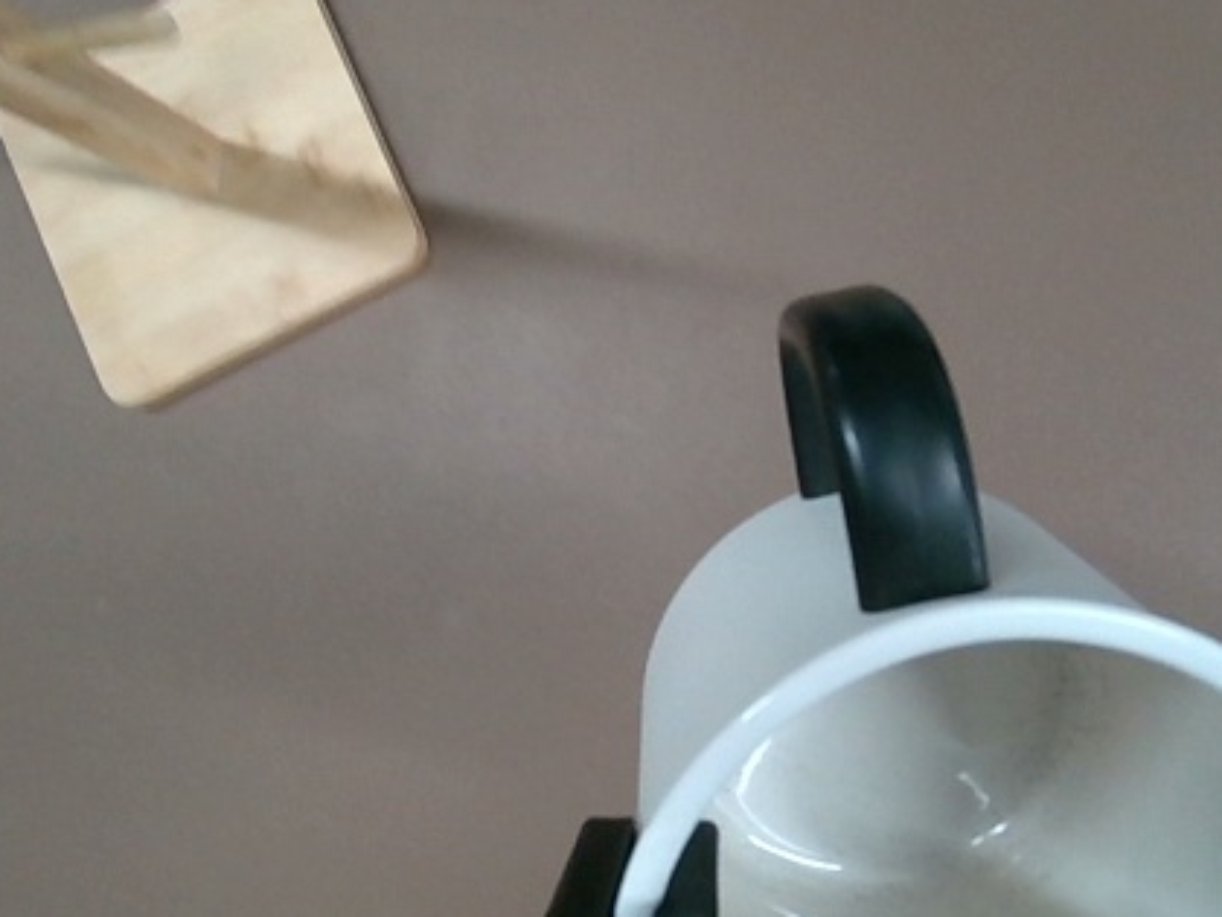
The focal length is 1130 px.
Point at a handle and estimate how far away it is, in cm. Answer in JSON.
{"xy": [874, 420], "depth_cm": 13.0}
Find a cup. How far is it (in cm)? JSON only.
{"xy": [973, 769], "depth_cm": 20.5}
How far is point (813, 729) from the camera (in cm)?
20.4
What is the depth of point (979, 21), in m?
0.460
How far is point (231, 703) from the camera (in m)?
0.490
